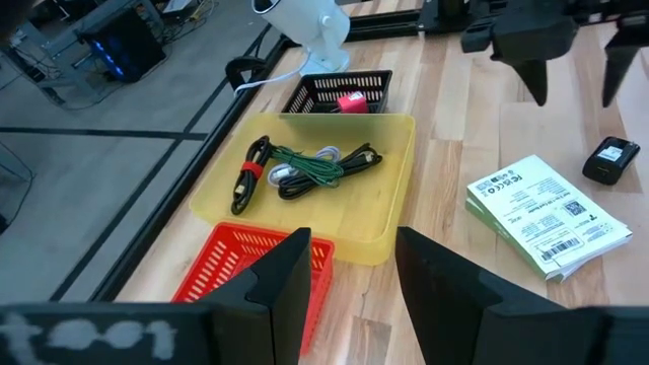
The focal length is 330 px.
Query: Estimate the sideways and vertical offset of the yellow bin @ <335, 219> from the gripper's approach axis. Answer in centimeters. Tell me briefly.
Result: You'd move 0.1 cm left and 12.8 cm down.
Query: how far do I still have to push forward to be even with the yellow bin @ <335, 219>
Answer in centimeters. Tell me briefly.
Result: Roughly 28.1 cm ahead of the tips.
